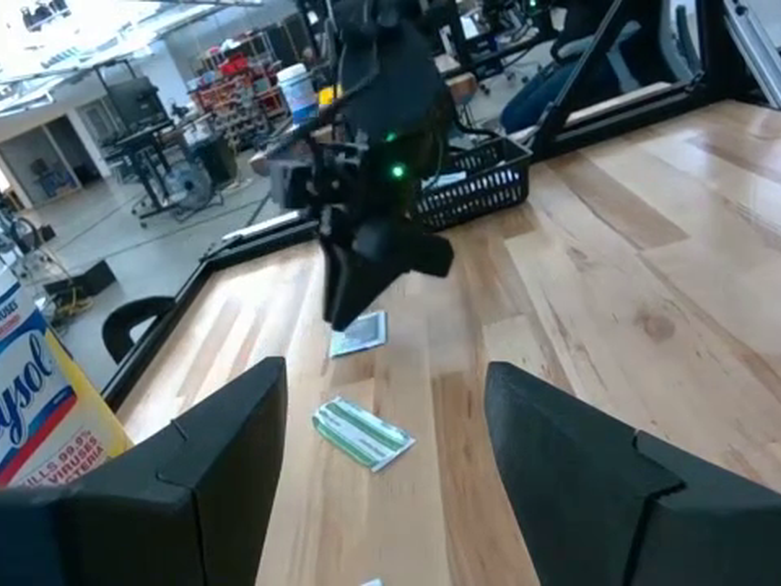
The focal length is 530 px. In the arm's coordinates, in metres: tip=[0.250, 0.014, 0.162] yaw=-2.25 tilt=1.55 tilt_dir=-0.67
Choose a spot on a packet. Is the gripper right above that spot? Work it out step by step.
Packet: at (360, 336)
Where the gripper would land: below the image
Error right in the image ≈ -0.055 m
Error up in the image ≈ 0.350 m
Image right, in the arm's axes = (cos(yaw), sin(yaw)) = (cos(-2.25), sin(-2.25)) = (-0.628, -0.778)
Image up, in the arm's axes = (-sin(yaw), cos(yaw)) = (0.778, -0.628)
Move = error right × image right + error up × image up = -0.055 × (-0.628, -0.778) + 0.350 × (0.778, -0.628) = (0.307, -0.177) m
Target = tip + move = (0.250, 0.014) + (0.307, -0.177) = (0.557, -0.163) m
Length of the move = √(0.307² + (-0.177)²) = 0.354 m
Lined up (within 0.02 m)? 0.354 ≥ 0.02, so no
